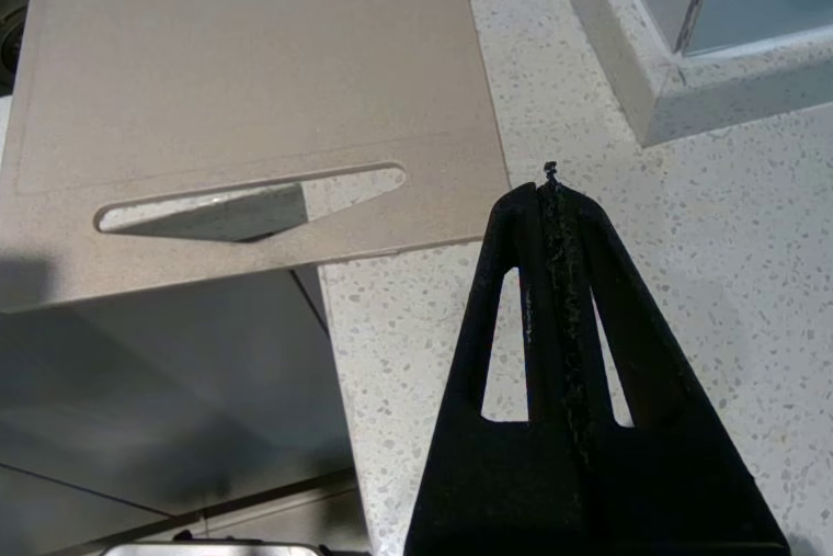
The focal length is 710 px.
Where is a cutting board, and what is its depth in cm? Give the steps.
Position in the image: (253, 47)
Opposite edges: (18, 76), (470, 7)
Span in pixels = sqrt((470 - 18)**2 + (76 - 7)**2) = 457 px
Real span ~ 26.7 cm
Depth = focal length * real span / span in pixels = 710 * 26.7 / 457 = 41.5 cm
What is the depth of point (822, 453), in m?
0.276
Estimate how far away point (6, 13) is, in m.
0.702
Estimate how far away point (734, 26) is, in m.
0.323
